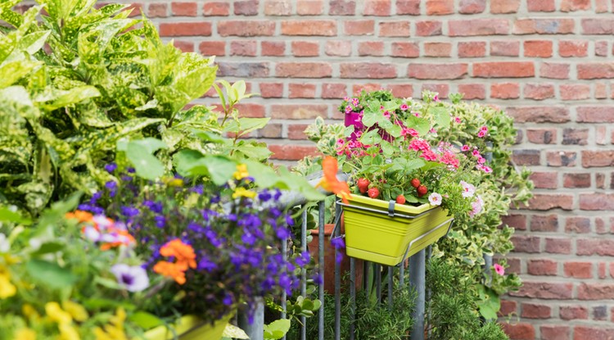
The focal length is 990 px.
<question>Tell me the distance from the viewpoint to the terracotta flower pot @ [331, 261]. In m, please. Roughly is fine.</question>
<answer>Close to 3.20 m.</answer>
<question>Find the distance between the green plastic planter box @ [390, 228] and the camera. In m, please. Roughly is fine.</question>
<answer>Its depth is about 2.80 m.</answer>
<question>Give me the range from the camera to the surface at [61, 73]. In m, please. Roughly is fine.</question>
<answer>The camera is 2.19 m from the surface at [61, 73].</answer>
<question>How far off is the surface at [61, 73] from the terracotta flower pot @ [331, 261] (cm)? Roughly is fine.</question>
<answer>The distance is about 129 cm.</answer>
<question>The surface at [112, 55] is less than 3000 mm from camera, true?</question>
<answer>Yes</answer>
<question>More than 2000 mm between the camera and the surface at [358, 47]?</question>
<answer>Yes</answer>
